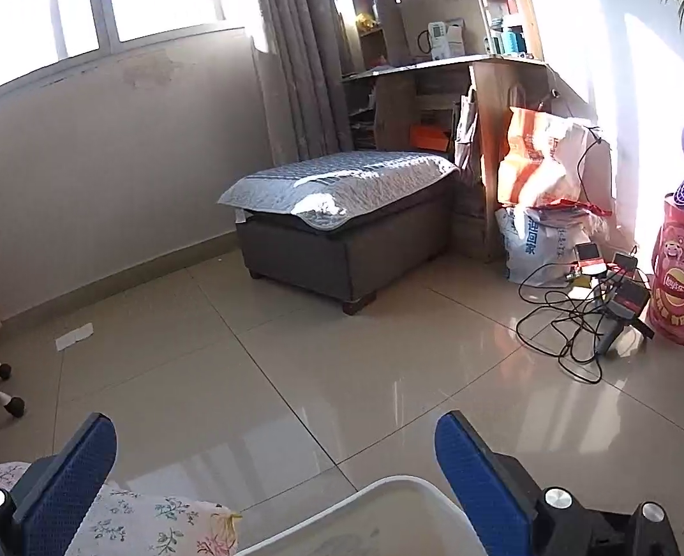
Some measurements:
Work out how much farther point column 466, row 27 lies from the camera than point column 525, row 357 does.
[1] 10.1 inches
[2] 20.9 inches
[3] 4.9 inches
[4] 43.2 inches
[2] 20.9 inches
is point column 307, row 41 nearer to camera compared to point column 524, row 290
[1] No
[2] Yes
[1] No
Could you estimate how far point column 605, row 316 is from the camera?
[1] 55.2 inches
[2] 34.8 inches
[2] 34.8 inches
